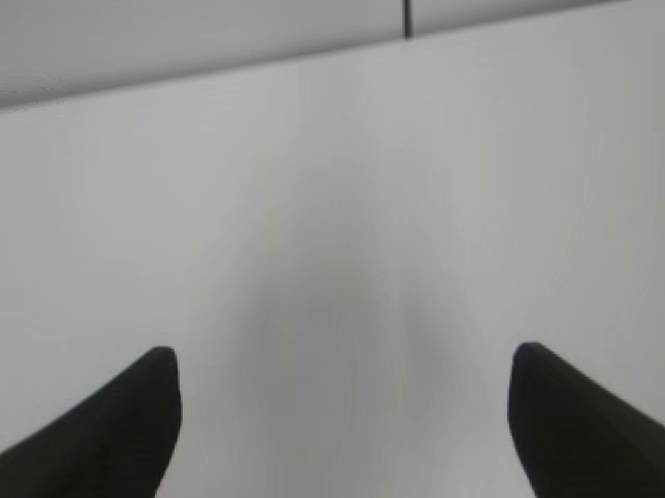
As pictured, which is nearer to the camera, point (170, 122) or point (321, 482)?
point (321, 482)

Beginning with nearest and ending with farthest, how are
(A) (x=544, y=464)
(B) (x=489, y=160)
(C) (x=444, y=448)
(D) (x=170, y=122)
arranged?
(A) (x=544, y=464)
(C) (x=444, y=448)
(B) (x=489, y=160)
(D) (x=170, y=122)

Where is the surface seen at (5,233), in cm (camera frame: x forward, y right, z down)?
(40.3, -25.5, 0.2)

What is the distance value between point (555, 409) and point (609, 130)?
0.30 meters

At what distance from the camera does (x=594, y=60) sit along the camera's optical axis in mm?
358

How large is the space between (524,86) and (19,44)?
0.39m

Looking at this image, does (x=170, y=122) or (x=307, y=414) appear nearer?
(x=307, y=414)

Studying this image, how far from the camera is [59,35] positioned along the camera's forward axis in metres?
0.40

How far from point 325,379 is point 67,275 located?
0.684 feet

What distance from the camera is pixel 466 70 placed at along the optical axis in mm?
378

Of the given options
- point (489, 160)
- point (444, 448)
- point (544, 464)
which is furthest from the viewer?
point (489, 160)

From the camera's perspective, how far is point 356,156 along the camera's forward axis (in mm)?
367

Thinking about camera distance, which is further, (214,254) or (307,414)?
(214,254)

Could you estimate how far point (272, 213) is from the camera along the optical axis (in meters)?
0.36

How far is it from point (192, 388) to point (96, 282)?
0.11 m

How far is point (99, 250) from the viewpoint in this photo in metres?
0.38

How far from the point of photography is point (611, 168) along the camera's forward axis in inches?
12.71

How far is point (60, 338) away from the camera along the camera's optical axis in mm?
352

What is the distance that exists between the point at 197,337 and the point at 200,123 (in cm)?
17.5

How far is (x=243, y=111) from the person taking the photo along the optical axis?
40.8 centimetres

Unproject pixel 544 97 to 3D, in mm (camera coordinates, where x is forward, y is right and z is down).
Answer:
(354, 146, -93)

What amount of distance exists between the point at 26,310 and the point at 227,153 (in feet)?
0.60

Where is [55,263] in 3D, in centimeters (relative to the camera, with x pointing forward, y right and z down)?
(38.0, -20.4, 2.3)
